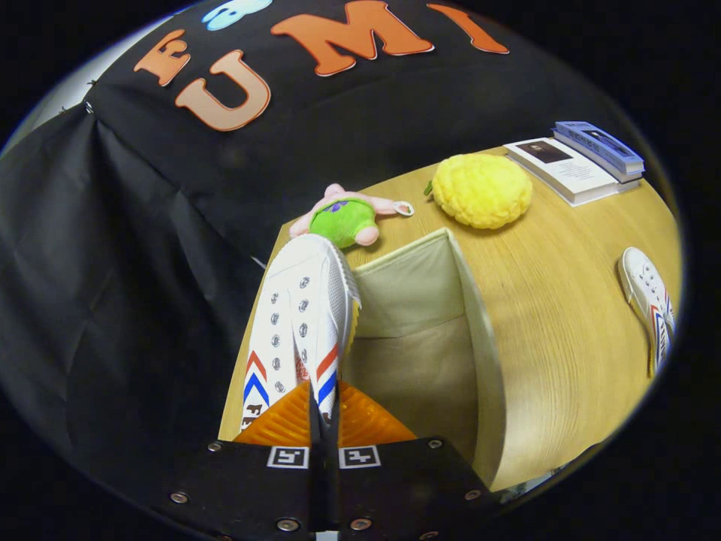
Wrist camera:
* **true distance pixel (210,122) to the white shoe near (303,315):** 31.3 in
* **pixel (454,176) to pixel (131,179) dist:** 37.8 in
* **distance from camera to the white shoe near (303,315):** 5.6 in
